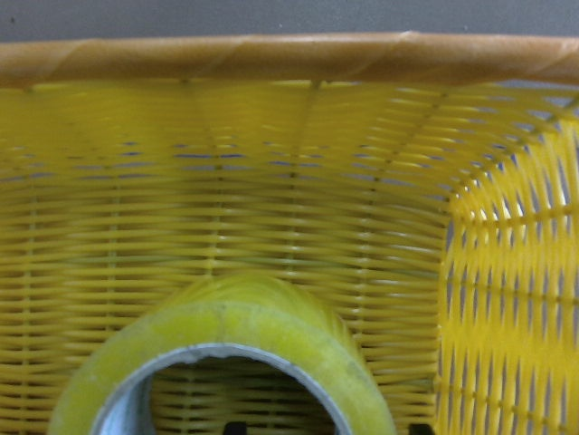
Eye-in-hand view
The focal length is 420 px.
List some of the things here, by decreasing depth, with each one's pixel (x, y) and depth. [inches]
- yellow woven basket: [424, 189], 6.5 in
- yellow tape roll: [279, 324], 4.8 in

